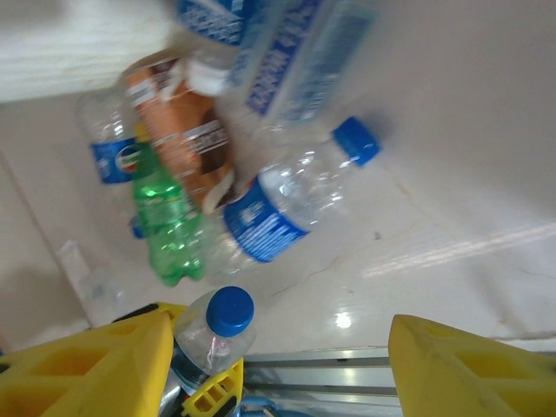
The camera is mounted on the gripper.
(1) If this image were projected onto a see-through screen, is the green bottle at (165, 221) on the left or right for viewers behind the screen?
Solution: Right.
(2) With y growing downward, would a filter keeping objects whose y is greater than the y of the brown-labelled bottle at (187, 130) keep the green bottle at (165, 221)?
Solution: Yes.
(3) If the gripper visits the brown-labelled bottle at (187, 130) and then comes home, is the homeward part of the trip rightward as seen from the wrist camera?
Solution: Yes.
